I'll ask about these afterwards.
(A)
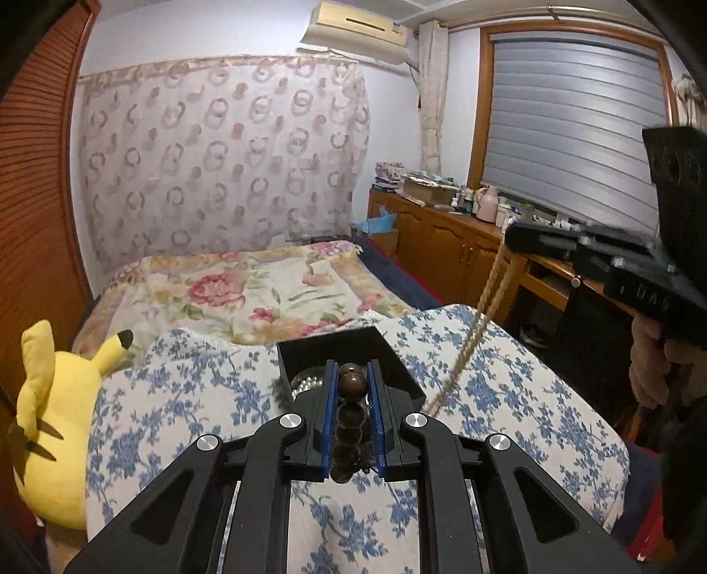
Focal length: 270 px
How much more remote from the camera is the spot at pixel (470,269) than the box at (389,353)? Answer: ~1.2 meters.
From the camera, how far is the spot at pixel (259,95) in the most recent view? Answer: ~1.5 meters.
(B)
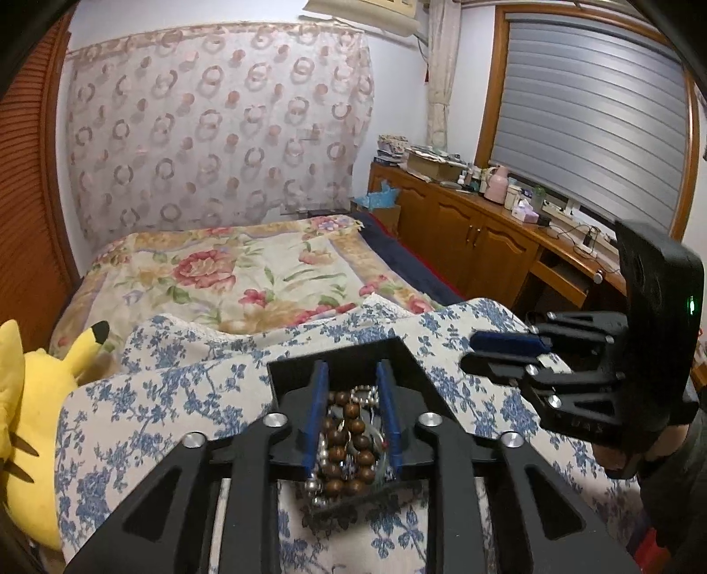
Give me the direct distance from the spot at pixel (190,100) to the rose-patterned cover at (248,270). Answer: ~1.4 meters.
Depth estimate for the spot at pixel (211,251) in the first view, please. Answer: ~1.9 meters.
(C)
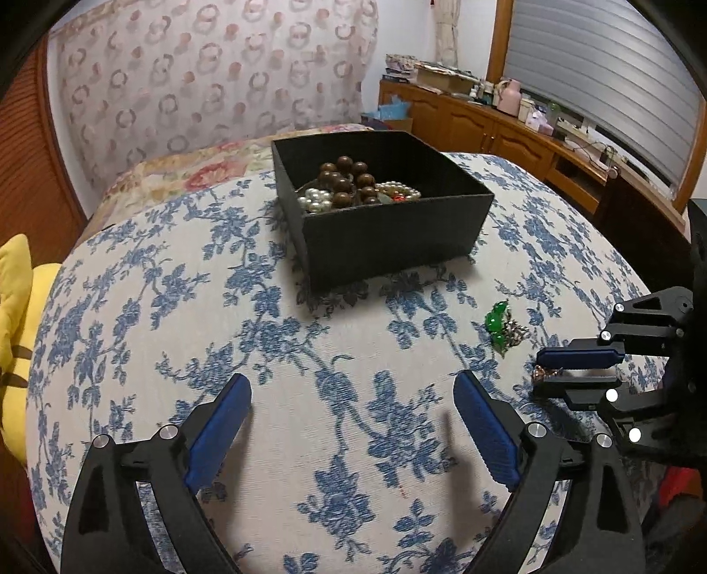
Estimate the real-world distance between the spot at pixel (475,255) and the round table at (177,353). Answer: ~0.2 meters.
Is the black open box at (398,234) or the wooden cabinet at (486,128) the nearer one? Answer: The black open box.
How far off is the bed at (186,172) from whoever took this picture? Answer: ~0.9 meters.
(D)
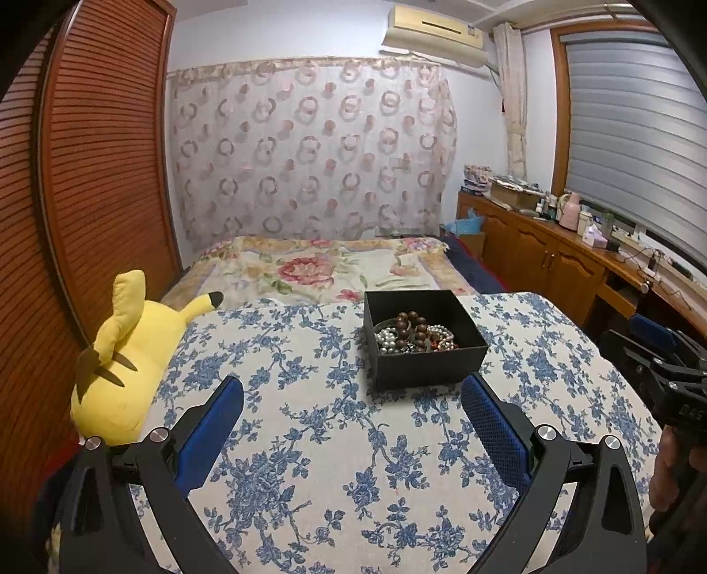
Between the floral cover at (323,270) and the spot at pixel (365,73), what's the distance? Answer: ~1.7 meters.
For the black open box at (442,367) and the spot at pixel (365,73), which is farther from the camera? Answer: The spot at pixel (365,73).
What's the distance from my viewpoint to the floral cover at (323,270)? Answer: ~1.2 meters.
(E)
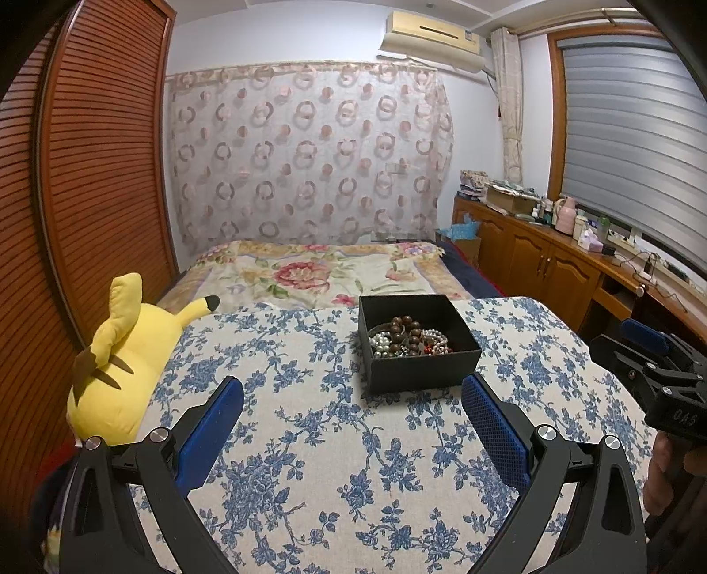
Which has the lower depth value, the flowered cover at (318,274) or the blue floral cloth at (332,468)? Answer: The blue floral cloth.
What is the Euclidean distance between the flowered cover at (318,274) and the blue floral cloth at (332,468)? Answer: ~1.1 meters.
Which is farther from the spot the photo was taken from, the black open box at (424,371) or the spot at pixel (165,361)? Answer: The spot at pixel (165,361).
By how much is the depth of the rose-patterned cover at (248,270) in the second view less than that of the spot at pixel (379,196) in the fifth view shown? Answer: 1.2 meters.
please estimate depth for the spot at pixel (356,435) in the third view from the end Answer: ~0.1 meters.
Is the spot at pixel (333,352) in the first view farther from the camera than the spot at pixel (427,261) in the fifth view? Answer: Nope.
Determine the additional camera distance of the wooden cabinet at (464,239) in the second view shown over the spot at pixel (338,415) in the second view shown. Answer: ~1.3 meters.
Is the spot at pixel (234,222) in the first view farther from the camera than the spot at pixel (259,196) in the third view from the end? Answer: Yep.
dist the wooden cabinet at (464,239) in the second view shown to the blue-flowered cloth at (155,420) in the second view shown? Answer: ~1.6 meters.
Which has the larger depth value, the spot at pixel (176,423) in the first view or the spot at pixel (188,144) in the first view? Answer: The spot at pixel (188,144) in the first view.
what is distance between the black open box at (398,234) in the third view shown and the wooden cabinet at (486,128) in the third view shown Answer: ~1.5 meters.
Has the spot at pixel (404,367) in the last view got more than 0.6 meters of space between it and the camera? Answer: Nope.
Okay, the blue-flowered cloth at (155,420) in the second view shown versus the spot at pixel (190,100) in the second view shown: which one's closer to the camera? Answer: The blue-flowered cloth at (155,420) in the second view shown.
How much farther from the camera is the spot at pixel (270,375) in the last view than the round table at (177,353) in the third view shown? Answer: 0.2 meters.
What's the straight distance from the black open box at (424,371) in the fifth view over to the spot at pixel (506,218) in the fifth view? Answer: ~1.7 meters.
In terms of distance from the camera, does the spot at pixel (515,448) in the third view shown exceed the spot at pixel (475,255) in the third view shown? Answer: Nope.
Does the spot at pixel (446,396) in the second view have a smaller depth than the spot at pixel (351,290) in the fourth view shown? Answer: Yep.
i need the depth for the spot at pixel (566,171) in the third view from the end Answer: ~0.9 meters.
